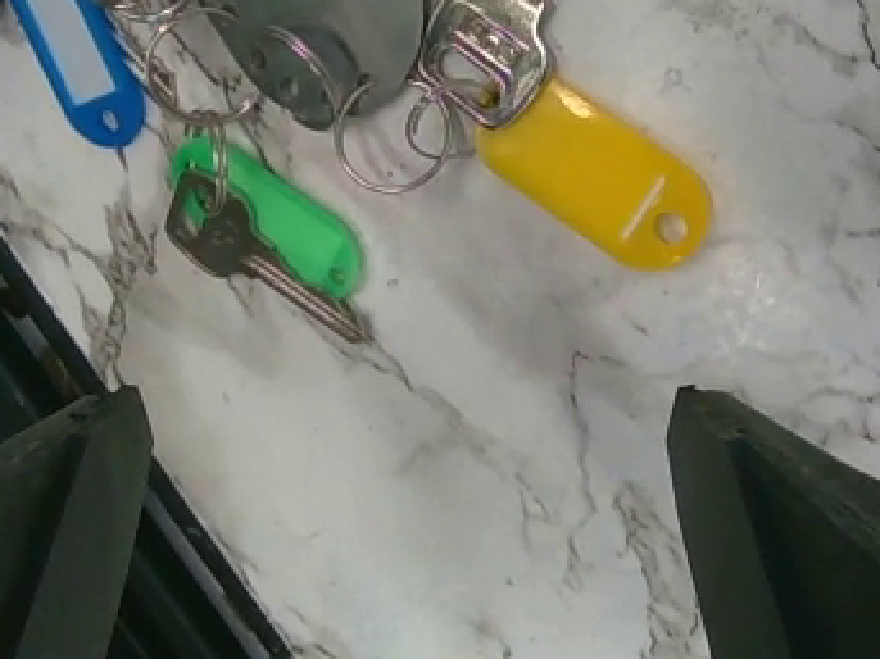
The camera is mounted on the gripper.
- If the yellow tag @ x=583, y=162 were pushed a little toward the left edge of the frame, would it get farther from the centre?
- no
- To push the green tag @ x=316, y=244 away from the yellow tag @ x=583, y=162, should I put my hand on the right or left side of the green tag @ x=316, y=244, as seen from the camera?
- right
